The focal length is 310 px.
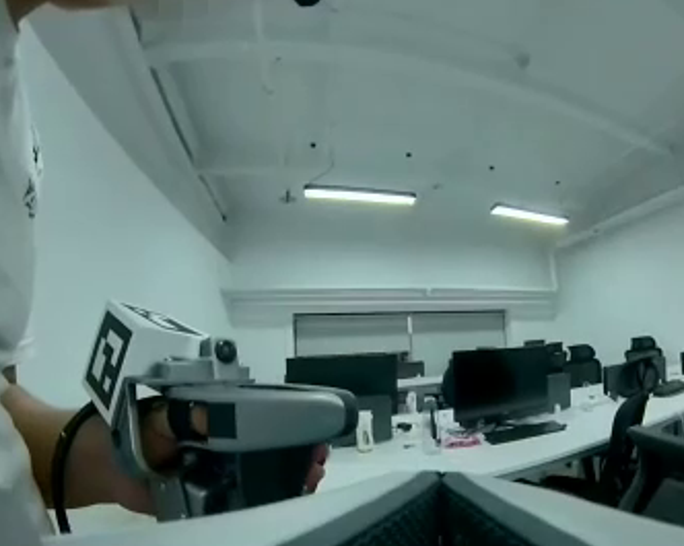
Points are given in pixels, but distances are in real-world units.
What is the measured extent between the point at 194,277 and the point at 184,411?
3.758 meters

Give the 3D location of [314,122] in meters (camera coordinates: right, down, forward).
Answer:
(-0.359, -1.647, 3.426)

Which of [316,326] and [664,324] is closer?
[664,324]

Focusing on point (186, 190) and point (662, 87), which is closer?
point (662, 87)

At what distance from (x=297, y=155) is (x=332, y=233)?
59.17 inches

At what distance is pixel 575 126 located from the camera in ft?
9.077

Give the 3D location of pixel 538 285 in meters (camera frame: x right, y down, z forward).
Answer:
(3.589, 0.155, 4.954)

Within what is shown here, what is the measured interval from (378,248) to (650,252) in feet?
13.791

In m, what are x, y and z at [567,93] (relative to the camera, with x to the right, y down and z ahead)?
(2.091, -1.922, 2.395)

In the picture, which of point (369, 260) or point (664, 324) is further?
point (369, 260)

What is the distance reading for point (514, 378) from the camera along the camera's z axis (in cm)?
150.2

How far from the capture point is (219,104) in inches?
124.48

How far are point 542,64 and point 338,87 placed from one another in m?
1.905

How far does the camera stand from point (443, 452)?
126.6cm

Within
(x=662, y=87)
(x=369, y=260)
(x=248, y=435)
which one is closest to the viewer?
(x=248, y=435)

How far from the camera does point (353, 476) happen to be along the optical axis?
3.829 feet

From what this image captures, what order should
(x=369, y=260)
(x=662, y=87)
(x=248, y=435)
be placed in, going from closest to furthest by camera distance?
(x=248, y=435) → (x=662, y=87) → (x=369, y=260)

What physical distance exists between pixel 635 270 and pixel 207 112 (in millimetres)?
5835

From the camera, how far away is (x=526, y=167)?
3.729 metres

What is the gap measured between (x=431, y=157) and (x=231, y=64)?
2485 mm

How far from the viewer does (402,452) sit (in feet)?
4.501

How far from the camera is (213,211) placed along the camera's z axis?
4.738m

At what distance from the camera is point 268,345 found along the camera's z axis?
490.7 cm
